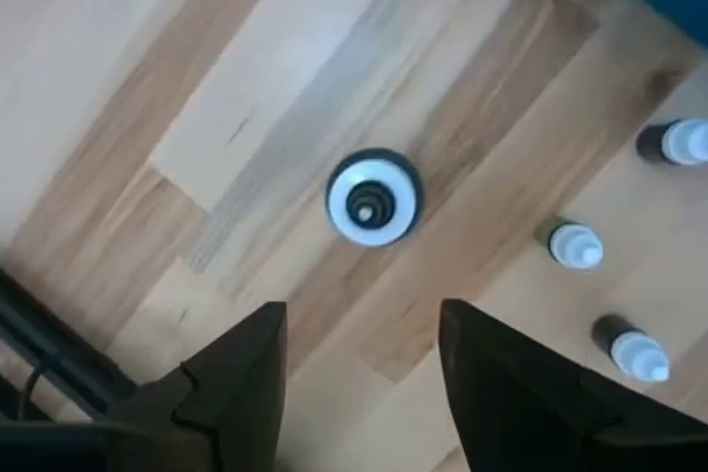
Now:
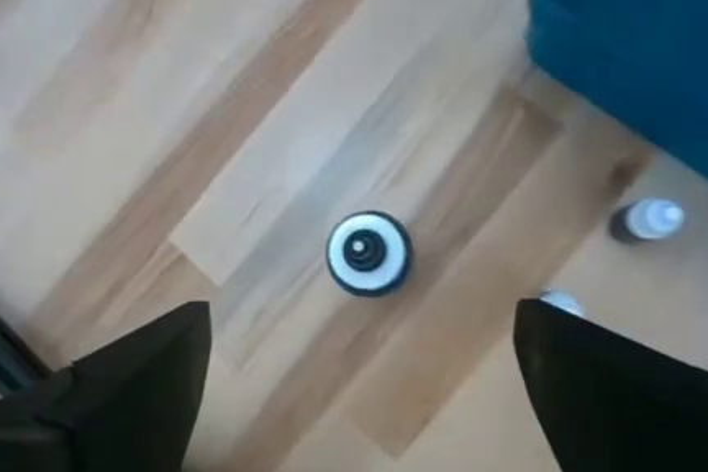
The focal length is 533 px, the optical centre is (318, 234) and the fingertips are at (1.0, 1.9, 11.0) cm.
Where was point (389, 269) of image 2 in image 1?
[396, 227]
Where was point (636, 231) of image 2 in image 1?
[672, 156]
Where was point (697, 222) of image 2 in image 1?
out of view
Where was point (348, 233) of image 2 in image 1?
[351, 185]
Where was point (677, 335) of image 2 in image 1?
[692, 263]
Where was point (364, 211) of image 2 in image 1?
[369, 152]
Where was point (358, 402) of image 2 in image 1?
[358, 329]
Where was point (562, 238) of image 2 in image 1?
[585, 157]
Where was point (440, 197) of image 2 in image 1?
[451, 109]
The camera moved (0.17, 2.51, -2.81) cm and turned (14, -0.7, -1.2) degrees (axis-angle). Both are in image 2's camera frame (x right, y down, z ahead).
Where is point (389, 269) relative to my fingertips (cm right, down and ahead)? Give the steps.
Same point in image 1: (396, 227)
Lens distortion: small
With the camera's turn undone = (396, 227) rotated by (-14, 0.7, 1.2) degrees = (404, 361)
Parallax in y = 361 − 269 = 92 px
Pixels from centre = 361 − 234 = 127 px
Depth = (focal length × move down − pixels from centre × move ahead) / parallax = (533 × 2.51 − 127 × (-2.81)) / 92 = (1337.83 − (-356.87)) / 92 = 1694.7 / 92 = 18.4 cm
Right of the camera = (x − centre x) × depth / focal length = (389 − 318) × 18.4 / 533 = 2.5 cm
Down from the camera = (y − centre y) × depth / focal length = (269 − 234) × 18.4 / 533 = 1.2 cm
From the fingertips = (right, down, depth) − fingertips = (2.5, 1.2, 18.4) − (1.0, 1.9, 11.0) = (1.5, -0.7, 7.4) cm
Would closing now pinch that exact spot? no
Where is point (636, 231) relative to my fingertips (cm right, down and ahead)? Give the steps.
Same point in image 1: (672, 156)
Lens distortion: small
With the camera's turn undone = (672, 156) rotated by (-14, 0.7, 1.2) degrees = (680, 294)
Parallax in y = 294 − 231 = 63 px
Pixels from centre = 294 − 234 = 60 px
Depth = (focal length × move down − pixels from centre × move ahead) / parallax = (533 × 2.51 − 60 × (-2.81)) / 63 = (1337.83 − (-168.6)) / 63 = 1506.43 / 63 = 23.9 cm
Right of the camera ≈ 14.4 cm
Down from the camera ≈ -0.1 cm
From the fingertips = (right, down, depth) − fingertips = (14.4, -0.1, 23.9) − (1.0, 1.9, 11.0) = (13.4, -2.0, 12.9) cm
Would closing now pinch that exact spot? no
